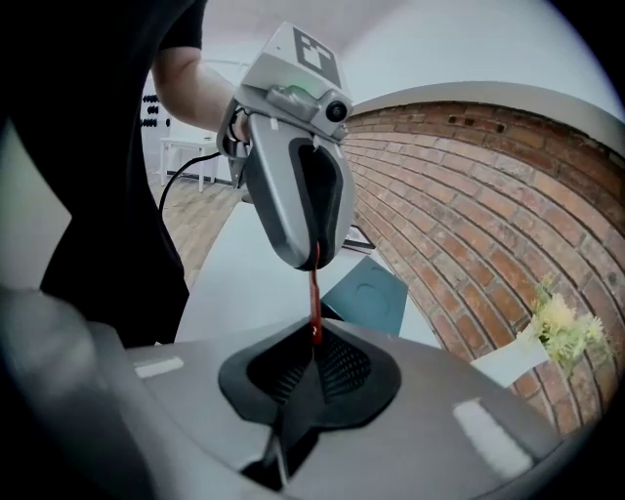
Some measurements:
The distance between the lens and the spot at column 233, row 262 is 0.30m.
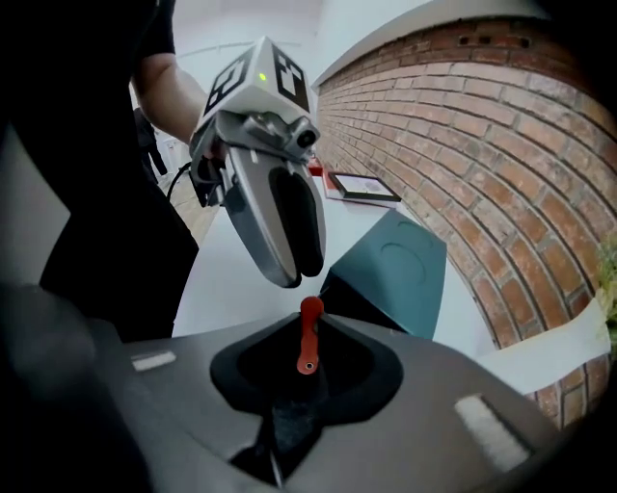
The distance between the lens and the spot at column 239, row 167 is 0.08m.
